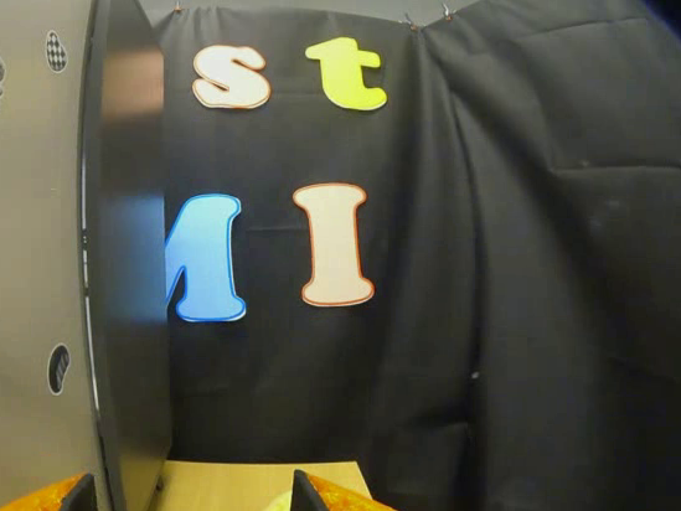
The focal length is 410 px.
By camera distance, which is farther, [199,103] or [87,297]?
[199,103]

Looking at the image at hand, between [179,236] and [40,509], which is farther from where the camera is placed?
[179,236]

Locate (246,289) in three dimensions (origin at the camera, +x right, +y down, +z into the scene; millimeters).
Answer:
(-191, 79, 782)

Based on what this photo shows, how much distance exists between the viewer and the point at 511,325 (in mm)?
774

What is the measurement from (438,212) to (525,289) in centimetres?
26.3

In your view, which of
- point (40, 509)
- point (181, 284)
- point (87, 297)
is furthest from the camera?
point (181, 284)

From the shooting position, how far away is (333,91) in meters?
0.91

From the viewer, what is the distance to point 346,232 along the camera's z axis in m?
0.86

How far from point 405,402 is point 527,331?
0.32 metres

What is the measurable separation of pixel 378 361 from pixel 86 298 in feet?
2.19

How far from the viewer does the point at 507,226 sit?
809 mm

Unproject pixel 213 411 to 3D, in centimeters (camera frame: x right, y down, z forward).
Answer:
(-25.3, 37.3, 73.8)

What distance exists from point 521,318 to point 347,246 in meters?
0.41

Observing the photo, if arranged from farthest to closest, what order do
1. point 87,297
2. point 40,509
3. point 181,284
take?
point 181,284, point 87,297, point 40,509

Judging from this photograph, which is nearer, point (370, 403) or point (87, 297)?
point (87, 297)

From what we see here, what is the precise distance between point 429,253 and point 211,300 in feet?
1.58

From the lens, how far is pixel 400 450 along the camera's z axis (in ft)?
2.64

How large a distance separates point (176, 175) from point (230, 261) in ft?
0.78

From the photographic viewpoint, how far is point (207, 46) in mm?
865

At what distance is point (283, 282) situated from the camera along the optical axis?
806 mm

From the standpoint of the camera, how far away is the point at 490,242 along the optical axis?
833mm

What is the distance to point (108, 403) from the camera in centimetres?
29.9

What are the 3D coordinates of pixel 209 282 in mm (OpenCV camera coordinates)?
(-261, 59, 751)
